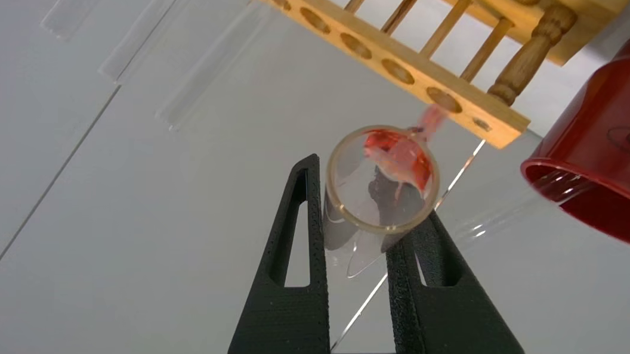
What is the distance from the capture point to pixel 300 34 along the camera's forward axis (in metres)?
0.444

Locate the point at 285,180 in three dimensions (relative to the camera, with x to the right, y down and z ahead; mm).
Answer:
(-33, 4, 431)

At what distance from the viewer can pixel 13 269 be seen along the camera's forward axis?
477 mm

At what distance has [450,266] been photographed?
3.44 inches

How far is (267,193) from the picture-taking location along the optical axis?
434mm

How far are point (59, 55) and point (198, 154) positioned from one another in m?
0.240

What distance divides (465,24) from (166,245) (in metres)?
0.383

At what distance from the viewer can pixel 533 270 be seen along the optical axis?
14.84 inches

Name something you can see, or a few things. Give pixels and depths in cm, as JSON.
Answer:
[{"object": "red cup", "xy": [625, 149], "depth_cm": 16.6}]

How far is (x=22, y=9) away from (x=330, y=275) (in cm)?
53.3

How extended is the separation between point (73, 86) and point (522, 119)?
20.34 inches

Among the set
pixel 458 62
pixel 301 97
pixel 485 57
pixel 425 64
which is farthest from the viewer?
pixel 301 97

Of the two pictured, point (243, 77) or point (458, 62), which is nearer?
point (458, 62)

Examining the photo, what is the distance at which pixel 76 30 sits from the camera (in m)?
0.498

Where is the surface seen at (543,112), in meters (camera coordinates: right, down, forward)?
(0.203, -0.057, 0.339)

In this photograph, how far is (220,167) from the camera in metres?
0.447

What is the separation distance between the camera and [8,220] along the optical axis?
1.599 ft

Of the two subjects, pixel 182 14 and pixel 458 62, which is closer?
pixel 458 62
